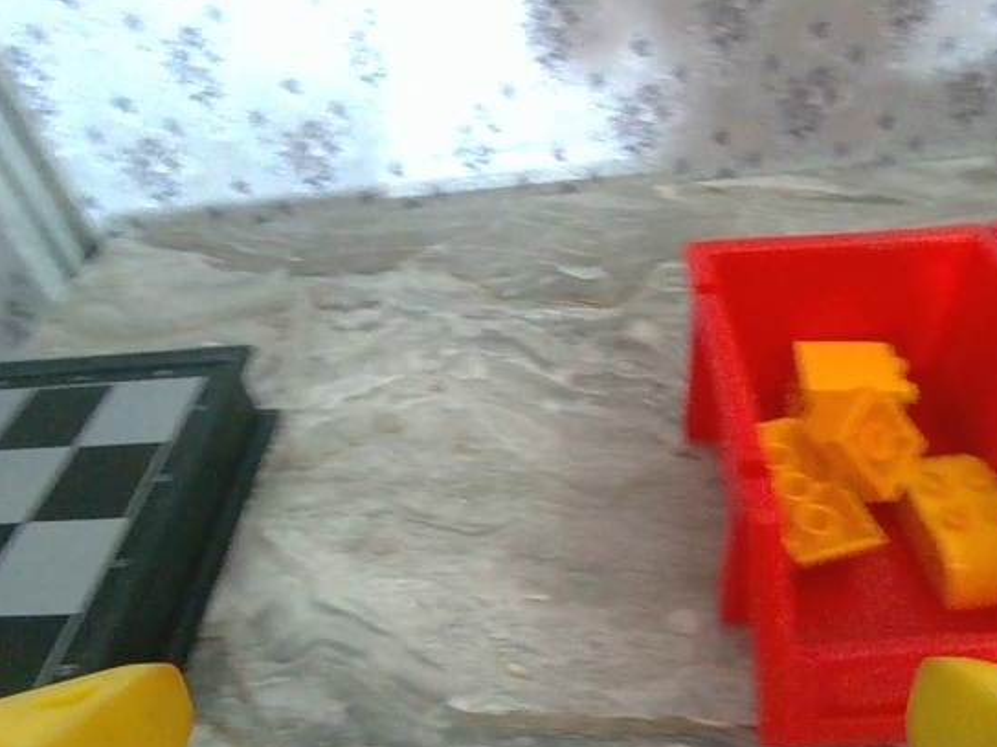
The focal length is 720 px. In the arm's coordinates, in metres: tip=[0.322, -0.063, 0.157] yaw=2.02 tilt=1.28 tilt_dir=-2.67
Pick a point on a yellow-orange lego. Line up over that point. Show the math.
Yellow-orange lego: pixel (862, 428)
Going straight down, the gripper lands: below the picture
Gap right in the picture ≈ 0.111 m
Gap up in the picture ≈ 0.154 m
Picture right, in the arm's axes = (cos(yaw), sin(yaw)) = (cos(2.02), sin(2.02)) = (-0.434, 0.901)
Picture up, in the arm's axes = (-sin(yaw), cos(yaw)) = (-0.901, -0.434)
Move = gap right × picture right + gap up × picture up = 0.111 × (-0.434, 0.901) + 0.154 × (-0.901, -0.434) = (-0.187, 0.033) m
Goal = tip + move = (0.322, -0.063) + (-0.187, 0.033) = (0.135, -0.030) m
Distance to move = √((-0.187)² + 0.033²) = 0.190 m
Already lined up (within 0.02 m)? 0.190 ≥ 0.02, so no
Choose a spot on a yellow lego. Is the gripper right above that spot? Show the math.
Yellow lego: pixel (979, 551)
Going straight down, the gripper lands: below the picture
Gap right in the picture ≈ 0.140 m
Gap up in the picture ≈ 0.109 m
Picture right, in the arm's axes = (cos(yaw), sin(yaw)) = (cos(2.02), sin(2.02)) = (-0.434, 0.901)
Picture up, in the arm's axes = (-sin(yaw), cos(yaw)) = (-0.901, -0.434)
Move = gap right × picture right + gap up × picture up = 0.140 × (-0.434, 0.901) + 0.109 × (-0.901, -0.434) = (-0.159, 0.079) m
Goal = tip + move = (0.322, -0.063) + (-0.159, 0.079) = (0.163, 0.016) m
Distance to move = √((-0.159)² + 0.079²) = 0.178 m
Lined up (within 0.02 m)? 0.178 ≥ 0.02, so no
